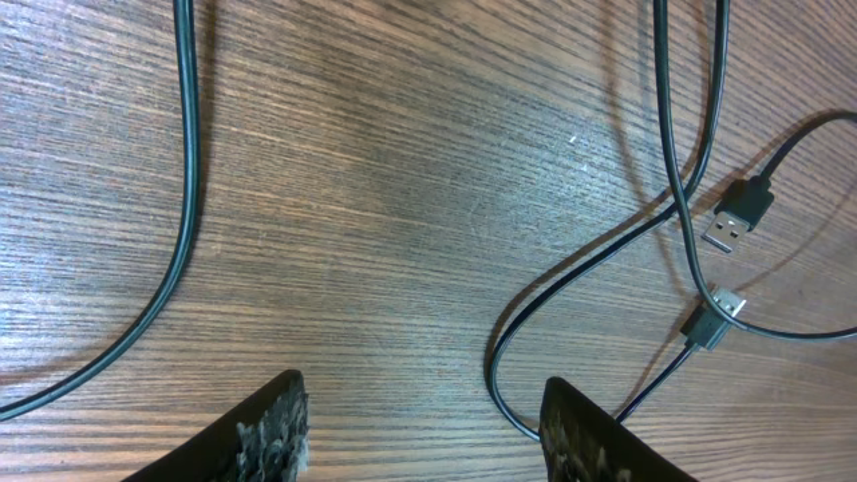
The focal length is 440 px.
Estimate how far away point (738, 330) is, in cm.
22.9
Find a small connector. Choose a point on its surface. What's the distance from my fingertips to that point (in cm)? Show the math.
Where the fingertips would meet: pixel (425, 396), depth ≈ 9.5 cm
Small connector: pixel (747, 198), depth ≈ 17.4 cm
Ahead = object depth - fingertip depth = 17.4 - 9.5 = 7.9 cm
Right of the fingertips ≈ 13.0 cm
Down from the fingertips ≈ -5.1 cm
Total distance = sqrt(ahead^2 + right^2 + down^2) = sqrt(7.9^2 + 13.0^2 + (-5.1)^2) = 16.0 cm
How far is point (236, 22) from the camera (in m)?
0.10
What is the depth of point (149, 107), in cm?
9.6
